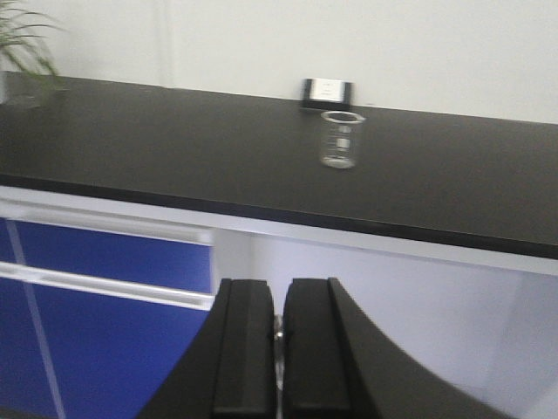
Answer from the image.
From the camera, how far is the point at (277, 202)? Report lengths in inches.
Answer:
The depth is 27.1 in.
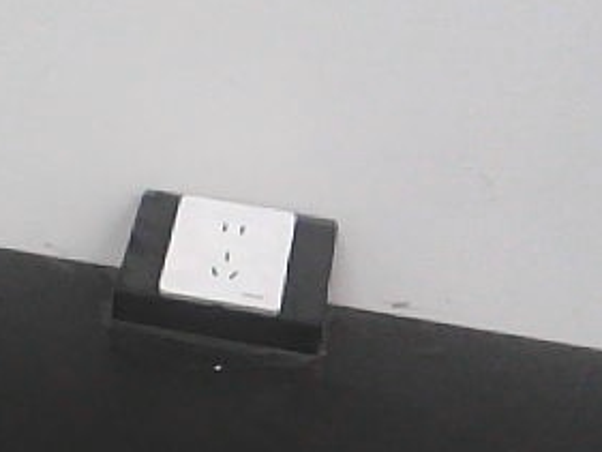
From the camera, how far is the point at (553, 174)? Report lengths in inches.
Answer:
The depth is 29.4 in.
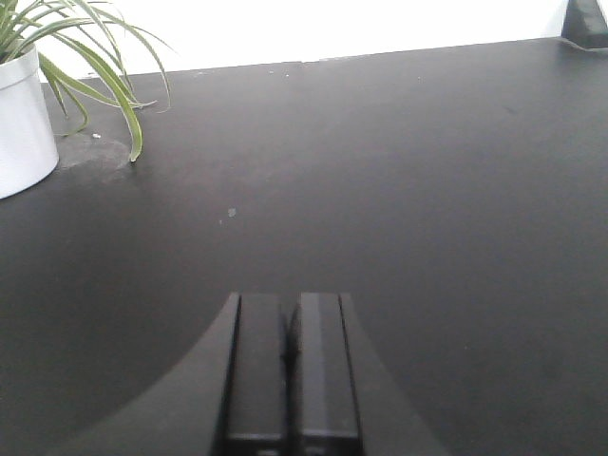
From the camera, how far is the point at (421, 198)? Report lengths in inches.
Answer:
The depth is 16.5 in.
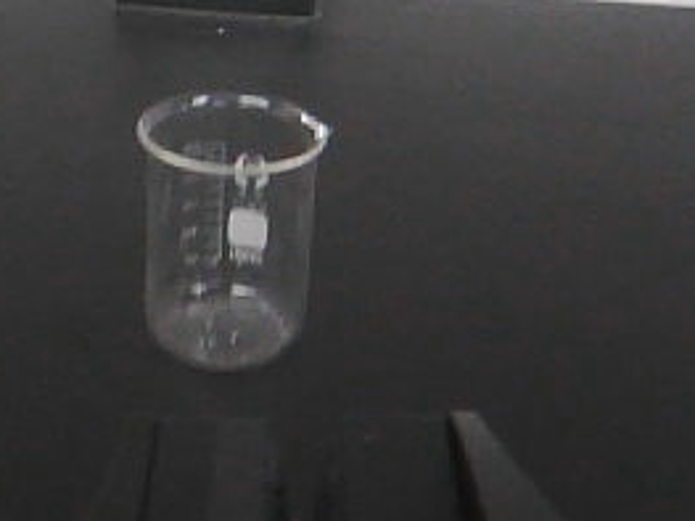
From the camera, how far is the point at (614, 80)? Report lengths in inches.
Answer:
The depth is 33.7 in.
